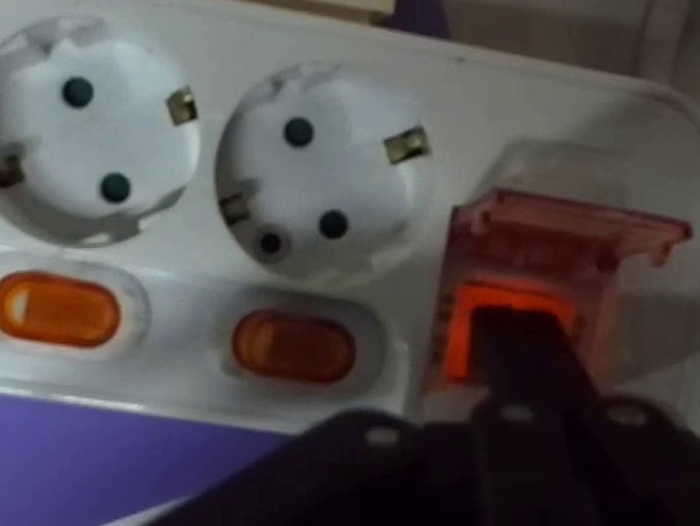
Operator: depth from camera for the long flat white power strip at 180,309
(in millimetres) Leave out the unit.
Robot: 171
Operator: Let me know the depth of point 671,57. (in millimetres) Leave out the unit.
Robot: 215
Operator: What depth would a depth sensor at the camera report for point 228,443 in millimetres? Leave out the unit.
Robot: 210
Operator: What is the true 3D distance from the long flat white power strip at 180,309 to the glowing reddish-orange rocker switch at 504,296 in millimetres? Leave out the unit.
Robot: 59
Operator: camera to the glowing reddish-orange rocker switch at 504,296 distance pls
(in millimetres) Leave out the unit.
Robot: 179
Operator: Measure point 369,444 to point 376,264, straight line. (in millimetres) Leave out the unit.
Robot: 65
